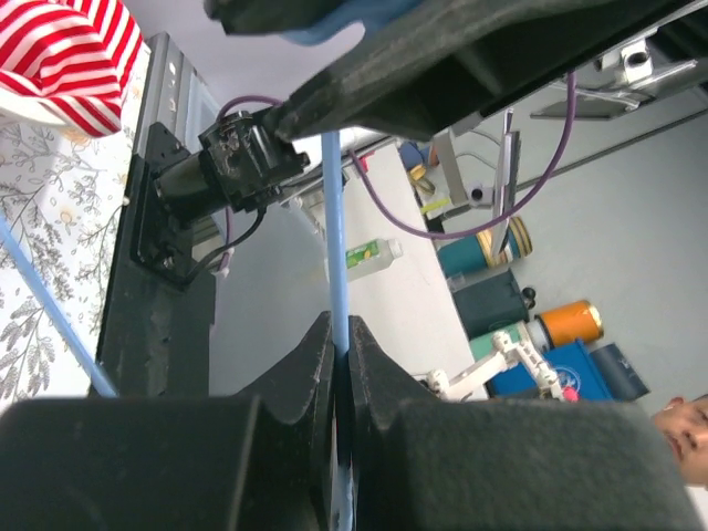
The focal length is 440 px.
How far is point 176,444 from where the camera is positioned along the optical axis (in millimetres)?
31

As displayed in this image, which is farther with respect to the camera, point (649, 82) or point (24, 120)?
point (649, 82)

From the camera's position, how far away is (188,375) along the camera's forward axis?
0.388m

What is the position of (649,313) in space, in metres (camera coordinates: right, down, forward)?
(1.596, 0.231, 2.248)

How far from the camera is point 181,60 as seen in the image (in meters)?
0.624

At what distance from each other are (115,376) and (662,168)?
319.7 cm

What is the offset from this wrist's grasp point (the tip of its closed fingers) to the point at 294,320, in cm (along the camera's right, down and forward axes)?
(-7.6, 6.0, 52.0)

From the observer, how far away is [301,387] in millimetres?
82

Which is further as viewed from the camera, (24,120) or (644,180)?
(644,180)

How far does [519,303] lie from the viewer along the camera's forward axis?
7.521 feet

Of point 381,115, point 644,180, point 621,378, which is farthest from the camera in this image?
point 644,180

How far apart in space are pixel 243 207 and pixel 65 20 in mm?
209

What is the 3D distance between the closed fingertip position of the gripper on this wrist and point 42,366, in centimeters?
22.2

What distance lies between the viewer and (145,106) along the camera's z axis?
48.9 cm

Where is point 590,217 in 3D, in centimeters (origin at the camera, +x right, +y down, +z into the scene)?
(148.0, -31.5, 260.2)

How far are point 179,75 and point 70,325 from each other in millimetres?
440

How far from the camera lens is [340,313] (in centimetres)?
12.0

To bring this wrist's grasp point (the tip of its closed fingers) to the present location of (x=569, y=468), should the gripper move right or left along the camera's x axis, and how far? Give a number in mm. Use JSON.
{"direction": "right", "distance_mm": 17}

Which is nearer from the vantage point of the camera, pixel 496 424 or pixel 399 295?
pixel 496 424

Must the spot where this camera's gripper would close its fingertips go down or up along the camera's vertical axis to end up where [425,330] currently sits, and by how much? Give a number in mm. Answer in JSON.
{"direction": "down", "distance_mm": 316}

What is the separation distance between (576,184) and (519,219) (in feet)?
1.688

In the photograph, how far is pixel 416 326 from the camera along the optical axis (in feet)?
7.934

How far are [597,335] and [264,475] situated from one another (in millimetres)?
2548

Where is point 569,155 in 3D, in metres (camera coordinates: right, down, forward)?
(1.487, -0.758, 2.859)

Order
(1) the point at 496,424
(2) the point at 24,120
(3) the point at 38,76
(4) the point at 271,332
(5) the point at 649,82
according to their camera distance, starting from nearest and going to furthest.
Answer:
(1) the point at 496,424
(2) the point at 24,120
(3) the point at 38,76
(4) the point at 271,332
(5) the point at 649,82

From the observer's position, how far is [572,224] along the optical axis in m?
2.611

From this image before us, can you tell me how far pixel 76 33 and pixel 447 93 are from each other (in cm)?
22.9
